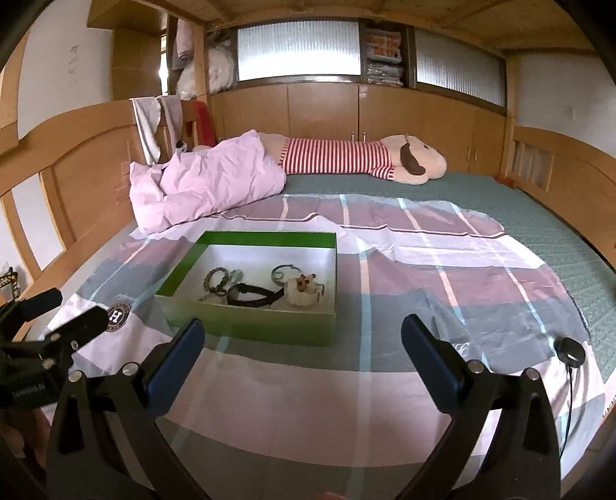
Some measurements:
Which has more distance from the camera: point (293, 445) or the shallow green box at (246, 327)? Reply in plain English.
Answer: Of the shallow green box at (246, 327) and point (293, 445), the more remote from the camera is the shallow green box at (246, 327).
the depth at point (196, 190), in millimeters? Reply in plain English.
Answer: The depth of point (196, 190) is 670 mm.
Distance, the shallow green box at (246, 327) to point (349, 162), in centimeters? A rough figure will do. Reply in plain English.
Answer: The distance of the shallow green box at (246, 327) from point (349, 162) is about 92 cm.
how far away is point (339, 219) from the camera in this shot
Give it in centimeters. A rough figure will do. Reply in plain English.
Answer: The camera sees point (339, 219) at a depth of 64 cm.
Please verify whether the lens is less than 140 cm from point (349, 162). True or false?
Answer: True.
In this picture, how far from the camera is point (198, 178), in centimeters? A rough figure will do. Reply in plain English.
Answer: Point (198, 178) has a depth from the camera of 68 cm.
